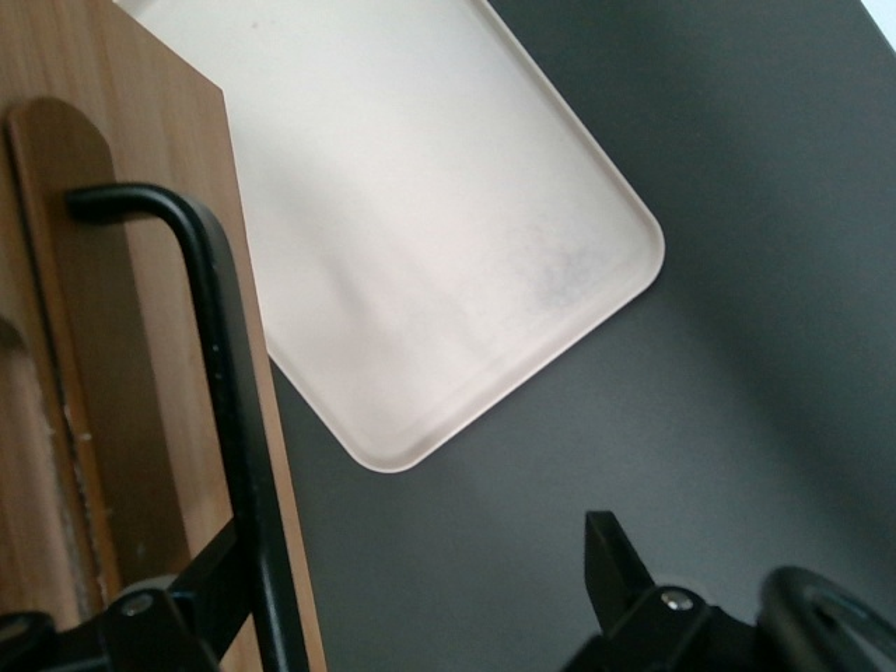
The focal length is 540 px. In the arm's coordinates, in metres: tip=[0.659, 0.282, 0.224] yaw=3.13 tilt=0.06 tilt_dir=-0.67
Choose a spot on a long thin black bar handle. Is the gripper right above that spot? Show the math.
Long thin black bar handle: pixel (109, 203)
Going straight down, the gripper lands at: (458, 379)
Offset right in the image ≈ -0.071 m
Offset up in the image ≈ 0.089 m
Image right, in the arm's axes = (cos(yaw), sin(yaw)) = (cos(3.13), sin(3.13)) = (-1.000, 0.012)
Image up, in the arm's axes = (-sin(yaw), cos(yaw)) = (-0.012, -1.000)
Move = offset right · image right + offset up · image up = -0.071 · (-1.000, 0.012) + 0.089 · (-0.012, -1.000) = (0.070, -0.090) m
Goal = tip + move = (0.659, 0.282) + (0.070, -0.090) = (0.729, 0.192) m
Distance to move = √(0.070² + (-0.090)²) = 0.114 m
Lined up (within 0.02 m)? 0.114 ≥ 0.02, so no
